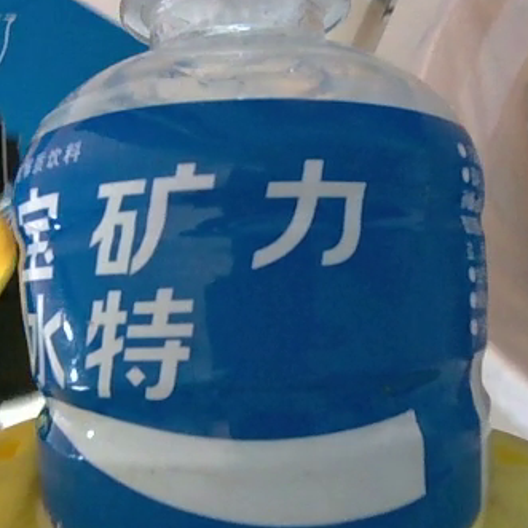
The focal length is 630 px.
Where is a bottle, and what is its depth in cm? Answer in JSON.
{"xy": [256, 327], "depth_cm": 5.8}
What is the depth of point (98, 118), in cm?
6.7
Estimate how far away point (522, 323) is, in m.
0.257
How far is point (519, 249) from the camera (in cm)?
28.8
